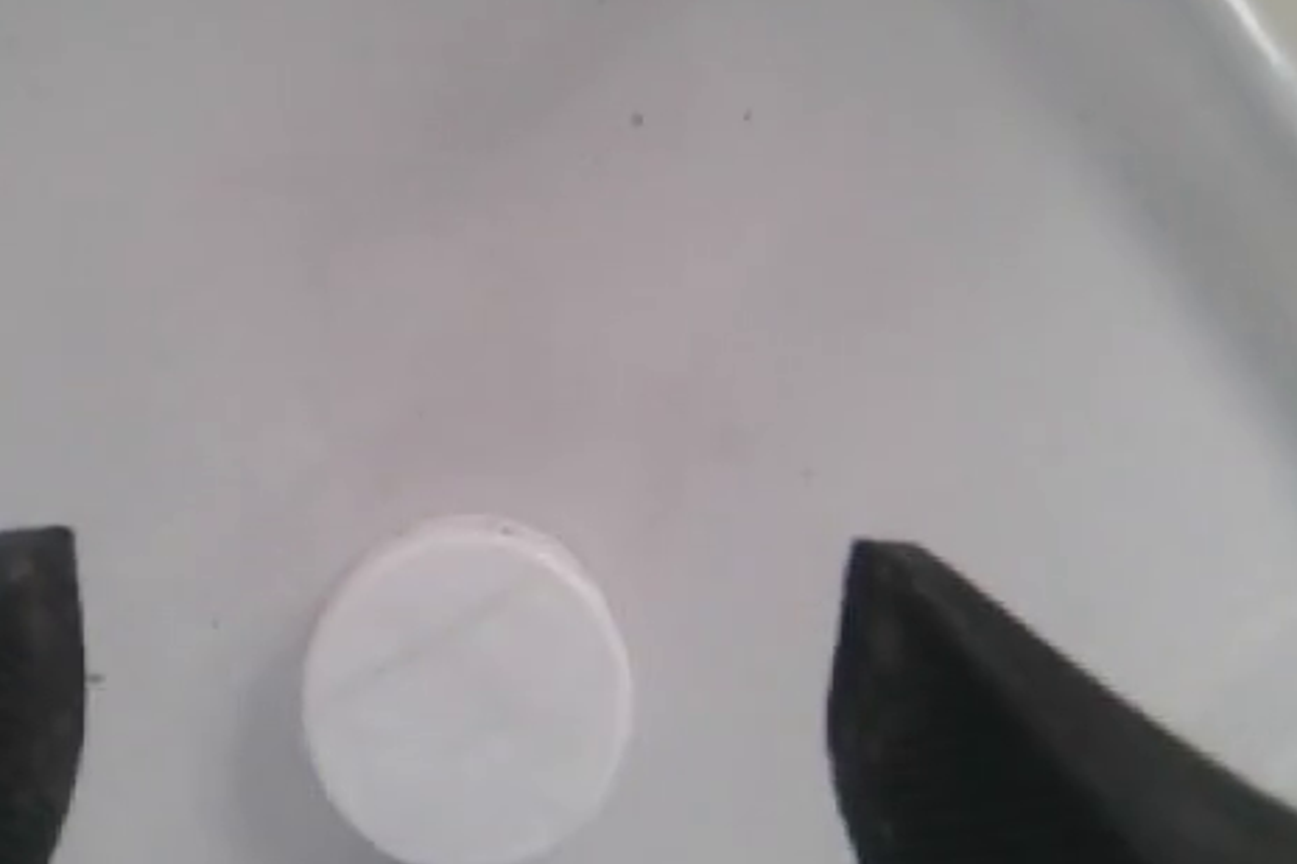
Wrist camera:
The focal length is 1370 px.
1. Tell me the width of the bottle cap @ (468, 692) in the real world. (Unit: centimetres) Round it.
4cm
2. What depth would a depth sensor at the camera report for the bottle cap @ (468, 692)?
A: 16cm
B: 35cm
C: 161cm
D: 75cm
A
